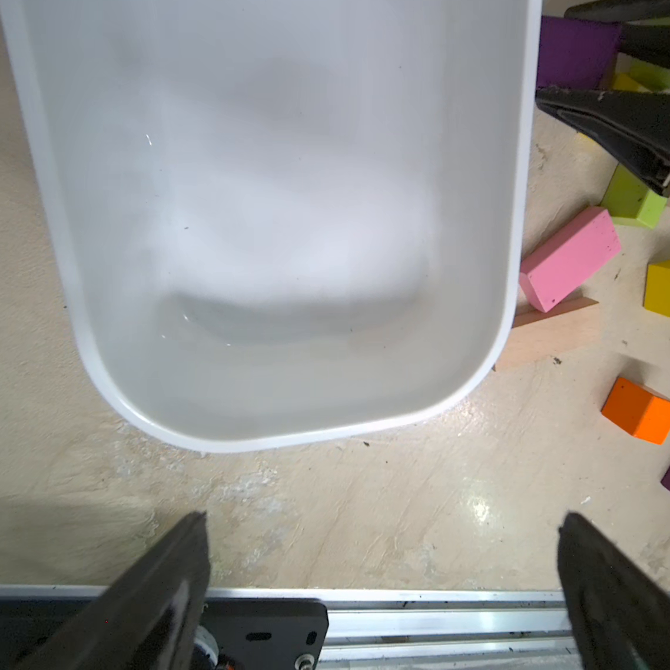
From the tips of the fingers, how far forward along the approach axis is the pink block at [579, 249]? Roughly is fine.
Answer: 16 cm
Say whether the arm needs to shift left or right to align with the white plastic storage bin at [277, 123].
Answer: left
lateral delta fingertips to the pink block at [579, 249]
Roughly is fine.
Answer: 11 cm to the right
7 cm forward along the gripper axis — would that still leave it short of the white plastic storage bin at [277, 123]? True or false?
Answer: true
